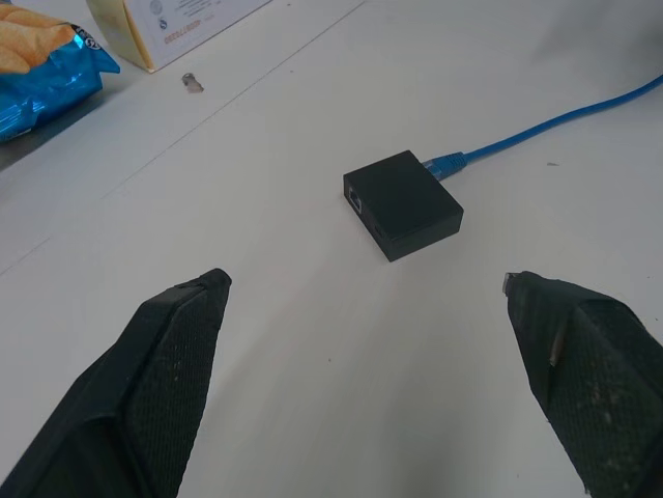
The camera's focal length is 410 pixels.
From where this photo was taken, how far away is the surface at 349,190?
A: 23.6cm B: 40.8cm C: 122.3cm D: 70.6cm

A

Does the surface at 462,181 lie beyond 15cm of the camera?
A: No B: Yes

B

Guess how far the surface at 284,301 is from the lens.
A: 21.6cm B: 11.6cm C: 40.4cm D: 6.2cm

A

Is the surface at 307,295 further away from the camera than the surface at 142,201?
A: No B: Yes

A

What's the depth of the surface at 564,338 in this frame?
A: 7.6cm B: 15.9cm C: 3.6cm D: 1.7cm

A

